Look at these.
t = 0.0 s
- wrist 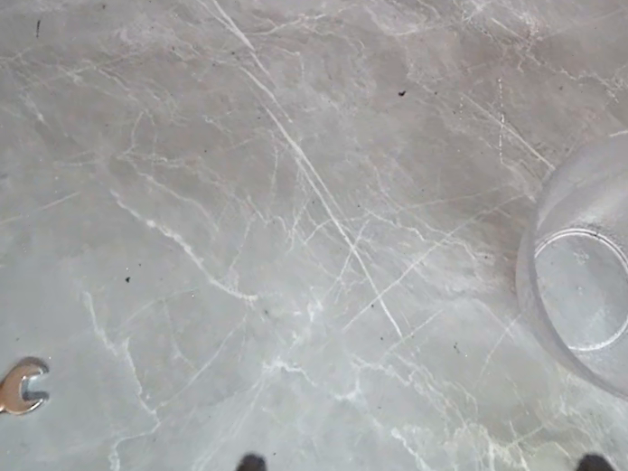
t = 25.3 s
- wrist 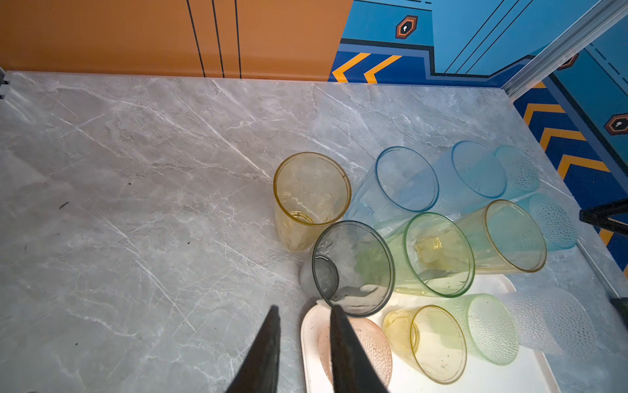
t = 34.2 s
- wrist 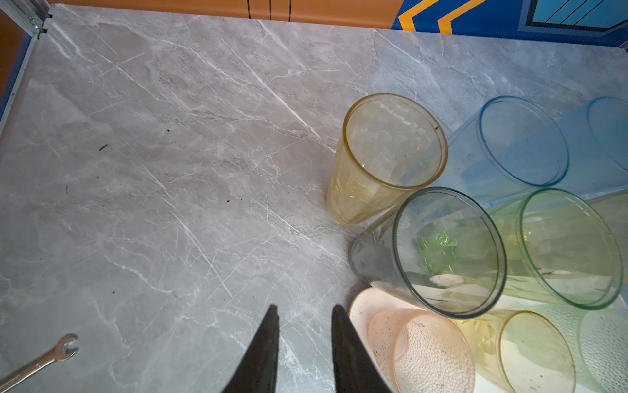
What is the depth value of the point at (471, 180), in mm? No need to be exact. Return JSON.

{"answer_mm": 208}

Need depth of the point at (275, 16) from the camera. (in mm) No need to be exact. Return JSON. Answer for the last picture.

{"answer_mm": 405}

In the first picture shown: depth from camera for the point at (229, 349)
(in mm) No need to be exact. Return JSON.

{"answer_mm": 285}

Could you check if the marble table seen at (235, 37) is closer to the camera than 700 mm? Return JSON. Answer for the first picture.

{"answer": true}

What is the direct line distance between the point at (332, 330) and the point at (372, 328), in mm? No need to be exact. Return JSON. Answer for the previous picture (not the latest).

{"answer_mm": 195}

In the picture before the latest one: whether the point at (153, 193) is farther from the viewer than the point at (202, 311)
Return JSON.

{"answer": true}

